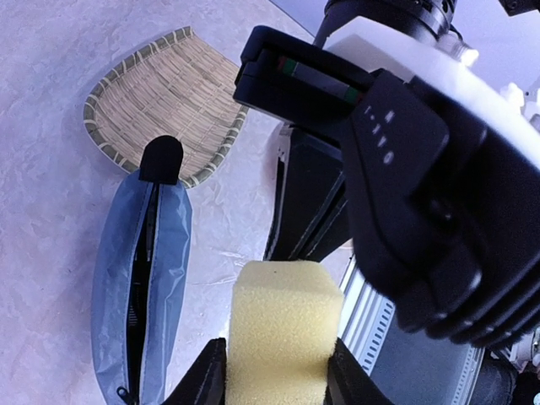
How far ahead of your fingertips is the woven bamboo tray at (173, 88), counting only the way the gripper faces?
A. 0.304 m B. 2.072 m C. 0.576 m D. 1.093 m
A
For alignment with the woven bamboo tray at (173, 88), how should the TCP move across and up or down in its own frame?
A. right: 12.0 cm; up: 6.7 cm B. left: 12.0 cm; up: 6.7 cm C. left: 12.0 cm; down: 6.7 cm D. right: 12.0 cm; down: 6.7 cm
B
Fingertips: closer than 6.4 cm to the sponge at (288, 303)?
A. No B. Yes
B
